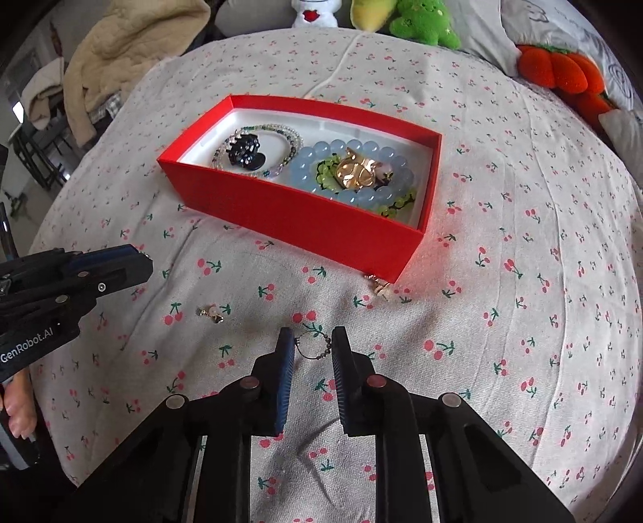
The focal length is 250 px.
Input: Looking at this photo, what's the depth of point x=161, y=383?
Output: 124 millimetres
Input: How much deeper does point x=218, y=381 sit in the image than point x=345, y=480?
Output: 33 millimetres
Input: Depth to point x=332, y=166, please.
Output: 144 millimetres
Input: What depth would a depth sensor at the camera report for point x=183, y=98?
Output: 299 millimetres
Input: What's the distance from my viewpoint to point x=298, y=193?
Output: 113 millimetres
